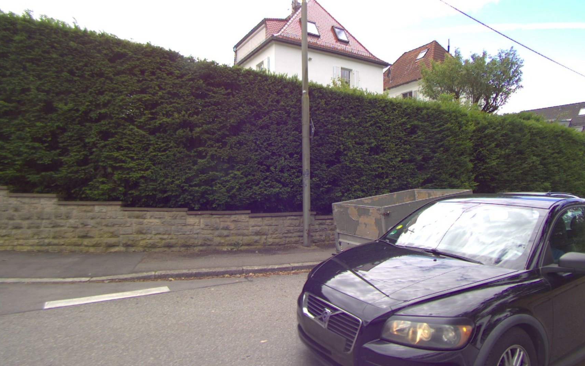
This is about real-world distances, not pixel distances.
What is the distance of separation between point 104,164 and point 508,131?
1322 cm

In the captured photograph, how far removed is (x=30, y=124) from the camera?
6368 millimetres

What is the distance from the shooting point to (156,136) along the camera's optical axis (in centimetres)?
676

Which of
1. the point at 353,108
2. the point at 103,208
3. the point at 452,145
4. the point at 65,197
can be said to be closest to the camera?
the point at 103,208

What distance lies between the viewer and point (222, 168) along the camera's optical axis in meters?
7.56

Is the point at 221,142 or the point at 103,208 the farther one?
the point at 221,142

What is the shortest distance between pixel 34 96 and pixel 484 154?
504 inches

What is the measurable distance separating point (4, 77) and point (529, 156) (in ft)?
52.4

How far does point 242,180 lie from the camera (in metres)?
7.28

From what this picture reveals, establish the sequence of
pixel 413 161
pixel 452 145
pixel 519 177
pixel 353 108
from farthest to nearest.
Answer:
pixel 519 177 > pixel 452 145 > pixel 413 161 > pixel 353 108

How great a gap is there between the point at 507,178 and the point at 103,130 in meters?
13.0

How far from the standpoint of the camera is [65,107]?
20.9ft

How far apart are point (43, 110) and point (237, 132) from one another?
13.4 feet

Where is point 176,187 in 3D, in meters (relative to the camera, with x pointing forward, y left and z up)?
(6.94, 2.41, -0.09)

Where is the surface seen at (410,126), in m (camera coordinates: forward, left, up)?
(9.48, -3.30, 1.54)

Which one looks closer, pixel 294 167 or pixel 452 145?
pixel 294 167

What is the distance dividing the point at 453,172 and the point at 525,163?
480cm

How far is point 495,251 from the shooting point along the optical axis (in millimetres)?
3749

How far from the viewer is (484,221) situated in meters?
3.93

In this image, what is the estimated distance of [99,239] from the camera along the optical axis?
21.7 feet

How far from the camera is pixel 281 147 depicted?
7.77 metres

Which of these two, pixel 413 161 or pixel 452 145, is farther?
pixel 452 145

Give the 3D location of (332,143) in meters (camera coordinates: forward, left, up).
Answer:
(8.20, -0.96, 0.92)
